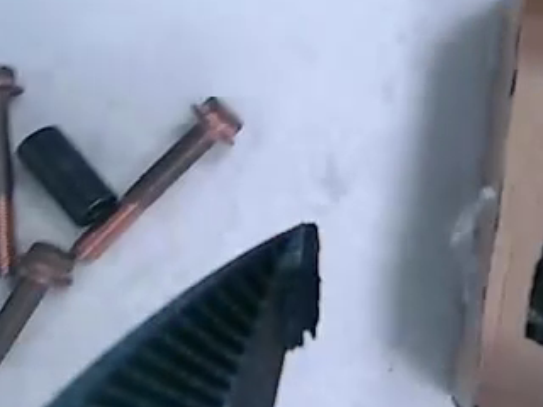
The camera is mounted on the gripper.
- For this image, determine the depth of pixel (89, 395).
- 9 cm or so.
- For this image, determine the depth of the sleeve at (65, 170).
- 27 cm or so.
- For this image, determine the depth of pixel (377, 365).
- 26 cm or so.
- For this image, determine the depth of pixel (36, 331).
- 28 cm or so.
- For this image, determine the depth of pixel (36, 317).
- 28 cm or so.
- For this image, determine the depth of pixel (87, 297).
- 28 cm or so.
